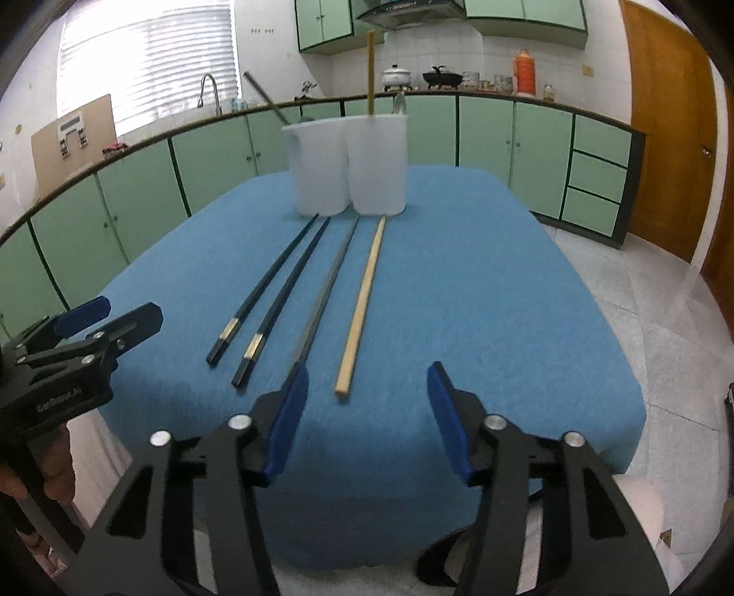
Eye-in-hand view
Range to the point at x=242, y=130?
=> 1273 mm from the camera.
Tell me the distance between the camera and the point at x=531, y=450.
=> That's 63 mm.
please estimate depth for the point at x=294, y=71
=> 1799 mm, roughly.
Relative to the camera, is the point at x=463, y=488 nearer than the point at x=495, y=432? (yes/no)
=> No
